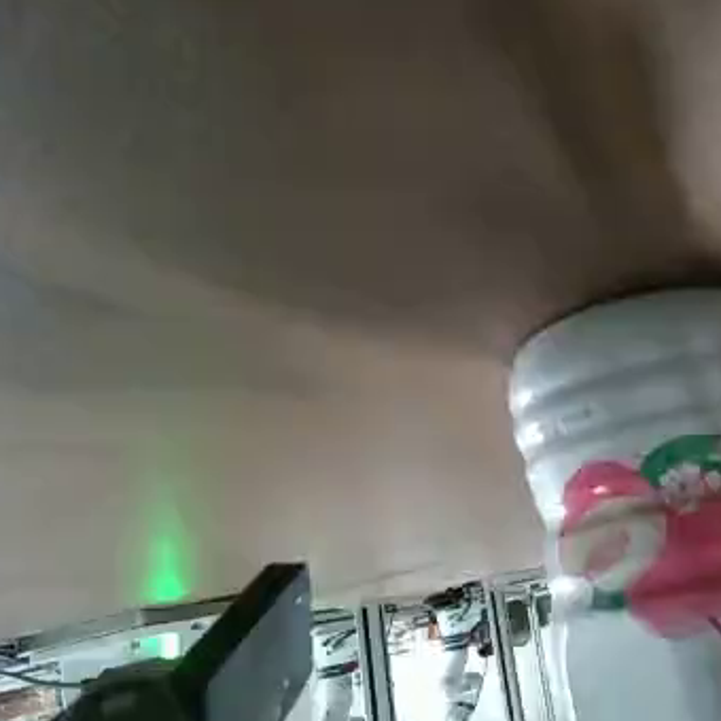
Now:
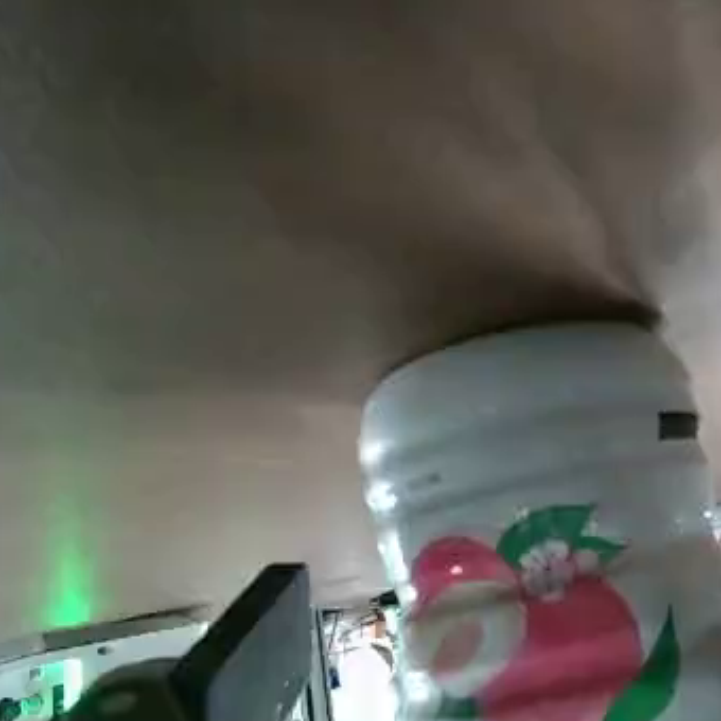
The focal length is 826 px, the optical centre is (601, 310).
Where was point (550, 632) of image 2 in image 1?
[686, 538]
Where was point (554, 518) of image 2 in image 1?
[688, 445]
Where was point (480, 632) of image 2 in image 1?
[627, 538]
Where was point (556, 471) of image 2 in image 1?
[688, 407]
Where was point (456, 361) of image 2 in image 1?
[602, 317]
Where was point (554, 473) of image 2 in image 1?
[686, 409]
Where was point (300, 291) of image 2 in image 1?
[501, 250]
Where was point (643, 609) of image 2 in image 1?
out of view
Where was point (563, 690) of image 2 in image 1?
[697, 583]
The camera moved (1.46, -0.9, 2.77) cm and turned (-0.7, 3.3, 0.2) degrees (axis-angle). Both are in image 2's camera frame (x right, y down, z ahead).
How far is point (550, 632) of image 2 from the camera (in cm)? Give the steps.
Match in image 1: (686, 538)
Lens distortion: small
With the camera's turn undone = (686, 538) rotated by (0.7, -3.3, -0.2) degrees = (639, 526)
Shift in y = 526 - 632 = -106 px
Pixels from centre = 526 - 310 = 216 px
Depth = (focal length · move down - pixels from centre · move ahead) / shift = (826 · (-0.9) - 216 · 2.77) / (-106) = (-743.4 - 598.32) / (-106) = -1341.72 / (-106) = 12.7 cm
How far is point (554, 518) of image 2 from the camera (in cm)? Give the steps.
Match in image 1: (688, 445)
Lens distortion: small
With the camera's turn undone = (688, 445) rotated by (0.7, -3.3, -0.2) degrees = (640, 434)
Shift in x = 640 - 554 = 86 px
Pixels from centre = 640 - 601 = 39 px
Depth = (focal length · move right - pixels from centre · move ahead) / shift = (826 · 1.46 - 39 · 2.77) / 86 = (1205.96 - 108.03) / 86 = 1097.93 / 86 = 12.8 cm
